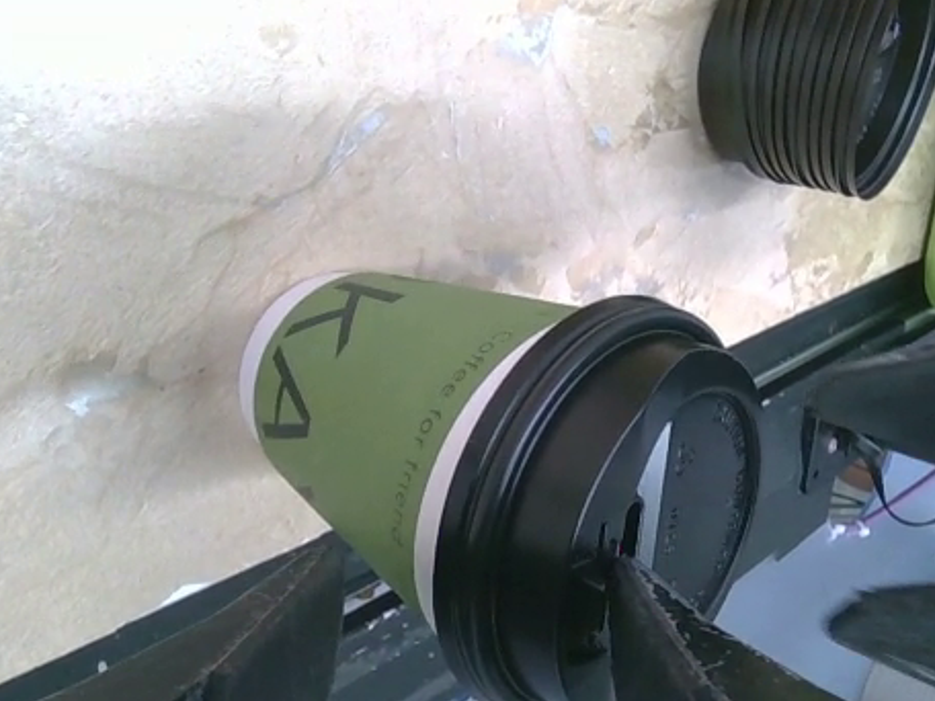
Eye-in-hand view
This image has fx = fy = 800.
How far do I need to slide sideways to line up with the cup @ (388, 417) in centimetres? Tell me briefly.
=> Just about 1.7 centimetres to the left.
If the hand keeps moving straight where it points, how far until the fingertips are level with the cup @ (388, 417) in centimetres? Tell me briefly.
=> Roughly 2.8 centimetres ahead of the tips.
